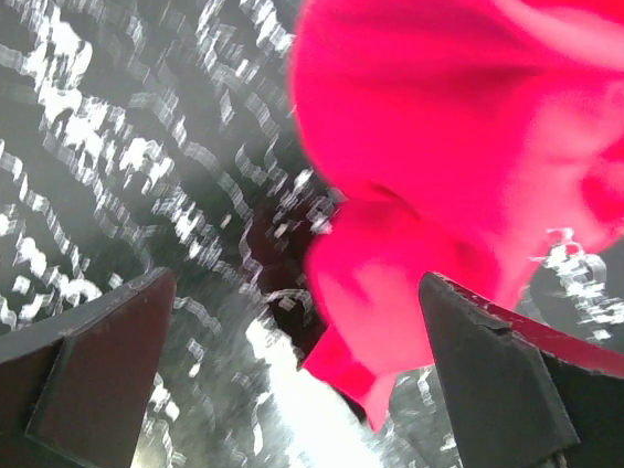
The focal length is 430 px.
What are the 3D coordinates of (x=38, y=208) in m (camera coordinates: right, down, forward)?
(-0.225, -0.021, 0.346)

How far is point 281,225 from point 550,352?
0.313m

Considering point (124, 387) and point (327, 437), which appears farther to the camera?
point (327, 437)

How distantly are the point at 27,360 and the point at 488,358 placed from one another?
9.4cm

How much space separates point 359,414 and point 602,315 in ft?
0.885

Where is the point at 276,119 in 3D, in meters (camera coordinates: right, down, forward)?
(-0.035, -0.111, 0.418)

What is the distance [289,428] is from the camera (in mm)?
338

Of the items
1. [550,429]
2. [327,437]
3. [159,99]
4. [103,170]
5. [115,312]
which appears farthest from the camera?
[159,99]

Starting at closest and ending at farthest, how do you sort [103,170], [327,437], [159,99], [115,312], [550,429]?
[550,429] → [115,312] → [327,437] → [103,170] → [159,99]

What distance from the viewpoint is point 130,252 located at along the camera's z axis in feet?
1.152

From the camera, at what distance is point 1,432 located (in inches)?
2.56

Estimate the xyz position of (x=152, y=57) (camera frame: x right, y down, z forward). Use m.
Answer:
(-0.154, -0.171, 0.409)

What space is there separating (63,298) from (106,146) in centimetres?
13.6

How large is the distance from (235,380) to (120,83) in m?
0.288

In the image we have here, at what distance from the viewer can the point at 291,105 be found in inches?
16.78

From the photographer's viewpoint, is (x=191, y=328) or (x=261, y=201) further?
(x=261, y=201)

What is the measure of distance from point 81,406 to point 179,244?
0.282 meters

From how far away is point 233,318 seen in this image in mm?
353

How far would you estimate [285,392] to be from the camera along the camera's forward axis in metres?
0.345

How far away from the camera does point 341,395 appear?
0.354 metres

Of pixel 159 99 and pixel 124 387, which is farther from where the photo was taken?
pixel 159 99

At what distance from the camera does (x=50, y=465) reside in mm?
79

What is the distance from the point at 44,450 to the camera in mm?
76
